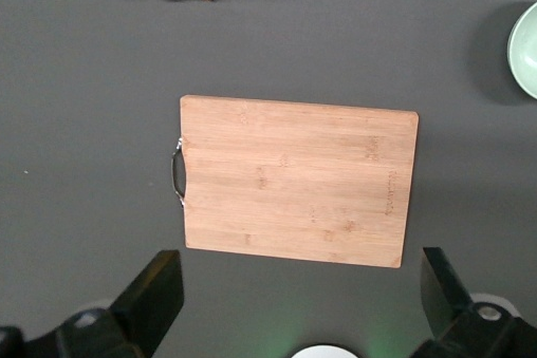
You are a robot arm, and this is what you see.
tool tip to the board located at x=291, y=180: 16.7 inches.
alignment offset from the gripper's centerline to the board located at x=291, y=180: 1.7 inches left, then 2.4 inches down.
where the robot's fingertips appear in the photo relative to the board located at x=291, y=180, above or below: Below.
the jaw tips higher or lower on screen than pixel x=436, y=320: Higher.
